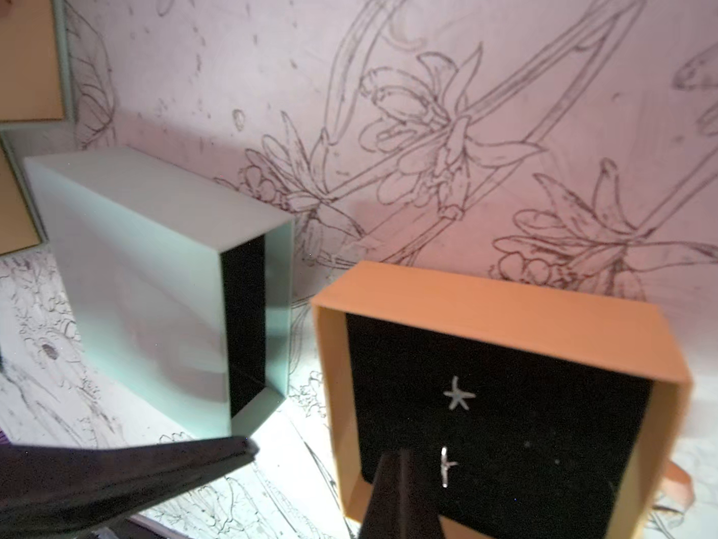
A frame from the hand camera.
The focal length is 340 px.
My fingers reach the tan drawer located at (490, 298) once I move 1.0in to the right, 1.6in up and 0.8in forward.
